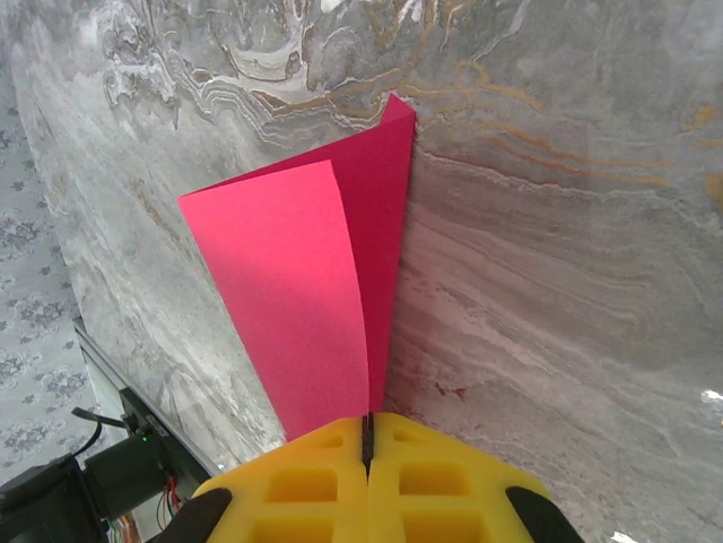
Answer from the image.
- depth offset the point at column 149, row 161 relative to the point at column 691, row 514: 6.4 inches.
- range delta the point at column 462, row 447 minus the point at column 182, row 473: -12.7 inches.
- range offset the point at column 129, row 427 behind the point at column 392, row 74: 13.6 inches.
